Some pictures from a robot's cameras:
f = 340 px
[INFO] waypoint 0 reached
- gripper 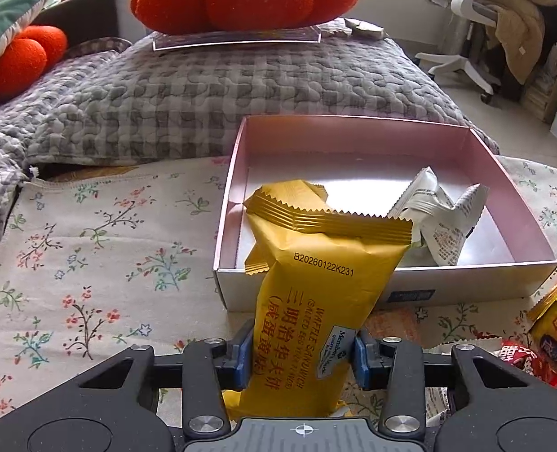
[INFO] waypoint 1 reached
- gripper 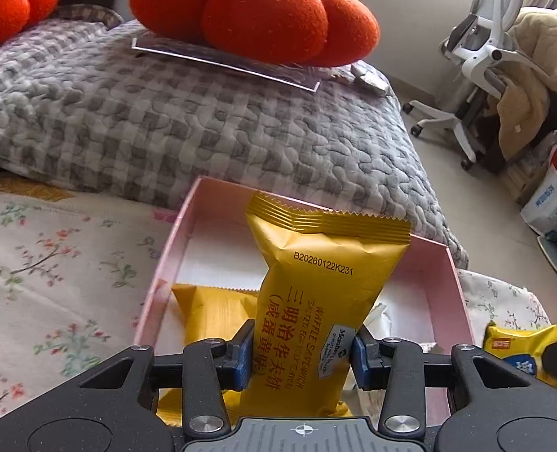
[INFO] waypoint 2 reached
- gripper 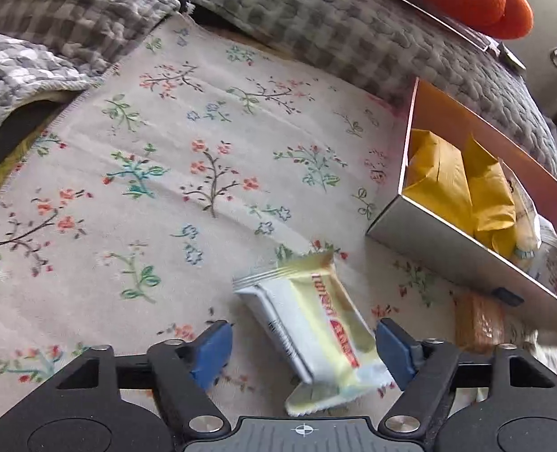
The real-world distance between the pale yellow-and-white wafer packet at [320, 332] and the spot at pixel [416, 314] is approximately 82 millimeters.
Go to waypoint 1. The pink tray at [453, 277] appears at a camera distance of 283 millimeters.
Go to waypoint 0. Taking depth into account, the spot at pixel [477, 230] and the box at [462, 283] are 99 millimeters apart.
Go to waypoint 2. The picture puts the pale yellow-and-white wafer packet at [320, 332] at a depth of 158 millimeters.
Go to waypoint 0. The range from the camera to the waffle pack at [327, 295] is 117 millimeters.
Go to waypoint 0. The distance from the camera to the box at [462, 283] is 198 millimeters.
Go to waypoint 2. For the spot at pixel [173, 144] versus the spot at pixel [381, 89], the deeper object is the spot at pixel [381, 89].
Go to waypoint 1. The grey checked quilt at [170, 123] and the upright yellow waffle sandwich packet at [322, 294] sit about 237 millimeters from each other.
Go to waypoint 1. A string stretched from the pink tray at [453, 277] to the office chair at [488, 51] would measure 1402 millimeters.
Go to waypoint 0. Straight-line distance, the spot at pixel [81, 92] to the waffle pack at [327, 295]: 407 millimeters.
